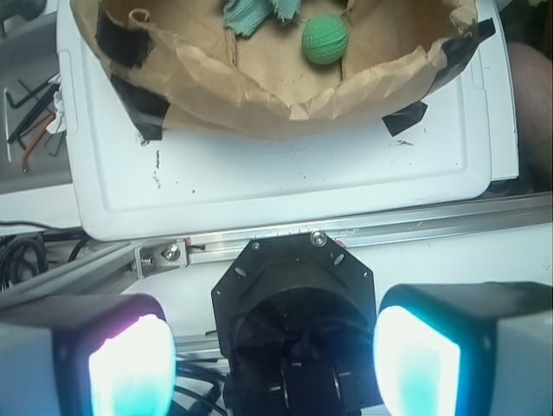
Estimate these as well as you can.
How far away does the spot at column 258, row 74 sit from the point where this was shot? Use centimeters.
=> 25.8 cm
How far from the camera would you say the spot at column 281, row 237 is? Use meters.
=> 0.284 m
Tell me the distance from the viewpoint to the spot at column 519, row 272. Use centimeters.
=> 29.0 cm
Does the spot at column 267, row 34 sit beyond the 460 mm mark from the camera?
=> no
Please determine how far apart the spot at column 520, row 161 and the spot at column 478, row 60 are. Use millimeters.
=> 116 mm
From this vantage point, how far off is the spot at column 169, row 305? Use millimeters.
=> 304 mm
